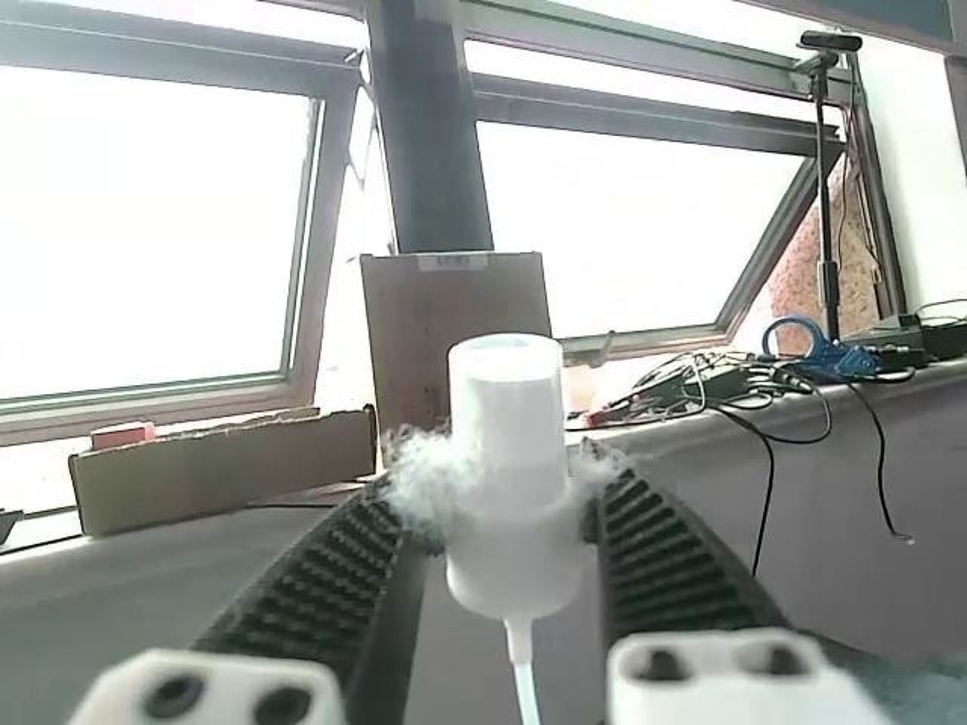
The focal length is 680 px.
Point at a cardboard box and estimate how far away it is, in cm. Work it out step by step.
Pixel: (192, 475)
Edge pixels: (217, 426), (234, 508)
Size in pixels = √((234 − 217)² + (508 − 426)²) = 84 px
Physical size ≈ 5.4 cm
Distance from the camera = focal length × physical size / size in pixels = 680 × 5.4 / 84 = 43.7 cm
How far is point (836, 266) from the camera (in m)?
1.088
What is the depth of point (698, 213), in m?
1.368
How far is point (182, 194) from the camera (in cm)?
86.6
